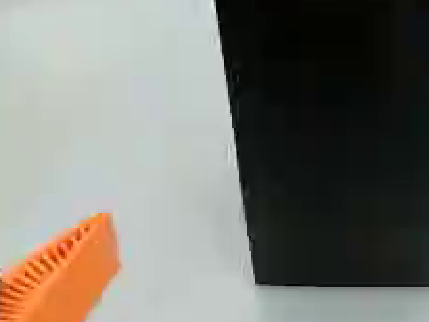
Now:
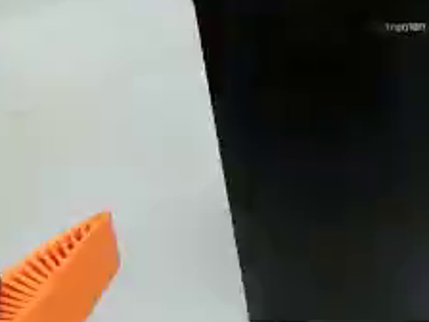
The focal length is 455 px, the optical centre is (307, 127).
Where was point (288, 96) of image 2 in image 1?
[293, 60]
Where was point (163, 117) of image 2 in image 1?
[174, 100]
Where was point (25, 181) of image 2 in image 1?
[43, 156]
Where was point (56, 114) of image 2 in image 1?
[72, 96]
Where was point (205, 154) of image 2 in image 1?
[214, 134]
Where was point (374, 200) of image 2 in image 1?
[371, 162]
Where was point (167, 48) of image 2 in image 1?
[177, 37]
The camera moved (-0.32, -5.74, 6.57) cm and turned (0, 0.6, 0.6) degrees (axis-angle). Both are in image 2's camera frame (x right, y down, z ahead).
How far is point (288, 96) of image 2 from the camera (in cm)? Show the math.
Same point in image 1: (293, 60)
Lens distortion: small
Corrected for the turn = (293, 60) rotated by (0, -0.6, -0.6) degrees = (288, 60)
Shift in y = 60 - 96 = -36 px
Pixels from centre = 60 - 127 = -67 px
Depth = (focal length * move down - pixels from centre * move ahead) / shift = (455 * (-5.74) - (-67) * 6.57) / (-36) = (-2611.7 - (-440.19)) / (-36) = -2171.51 / (-36) = 60.3 cm
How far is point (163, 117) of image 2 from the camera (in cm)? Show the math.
Same point in image 1: (174, 100)
Lens distortion: small
Corrected for the turn = (174, 100) rotated by (0, -0.6, -0.6) degrees = (169, 101)
Shift in y = 101 - 117 = -16 px
Pixels from centre = 101 - 127 = -26 px
Depth = (focal length * move down - pixels from centre * move ahead) / shift = (455 * (-5.74) - (-26) * 6.57) / (-16) = (-2611.7 - (-170.82)) / (-16) = -2440.88 / (-16) = 152.6 cm
